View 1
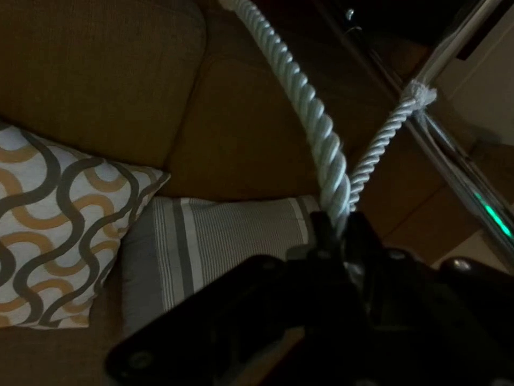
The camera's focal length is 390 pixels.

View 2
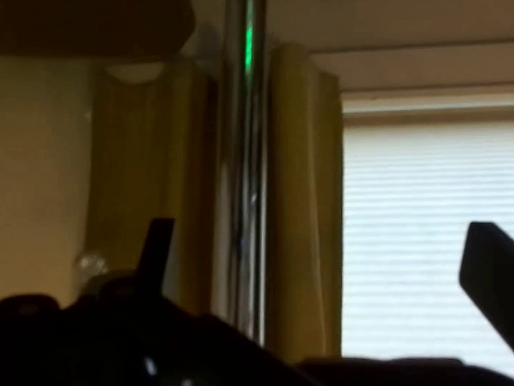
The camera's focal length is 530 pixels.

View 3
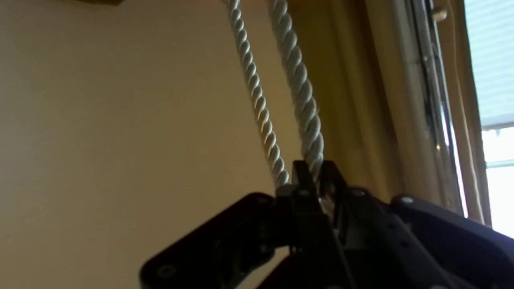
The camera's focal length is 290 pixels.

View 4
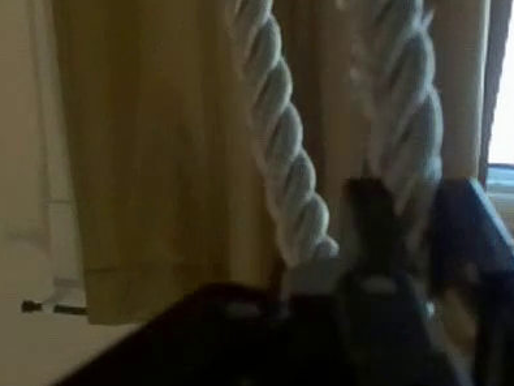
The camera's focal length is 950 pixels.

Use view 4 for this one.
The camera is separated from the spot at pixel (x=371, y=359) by 10.4 cm.
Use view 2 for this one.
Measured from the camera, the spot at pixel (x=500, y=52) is 134.5 cm away.
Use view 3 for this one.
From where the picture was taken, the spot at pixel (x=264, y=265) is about 12.0 cm away.
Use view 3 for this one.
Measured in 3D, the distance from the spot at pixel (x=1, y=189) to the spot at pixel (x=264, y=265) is 97.9 cm.
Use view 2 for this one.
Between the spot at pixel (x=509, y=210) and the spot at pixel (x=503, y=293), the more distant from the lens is the spot at pixel (x=509, y=210).
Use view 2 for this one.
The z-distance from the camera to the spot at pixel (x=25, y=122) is 126.4 cm.
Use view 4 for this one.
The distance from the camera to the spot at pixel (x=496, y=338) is 13.1 cm.
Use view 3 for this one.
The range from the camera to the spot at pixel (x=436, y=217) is 10.9 cm.
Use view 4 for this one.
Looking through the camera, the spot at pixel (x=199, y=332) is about 11.4 cm away.
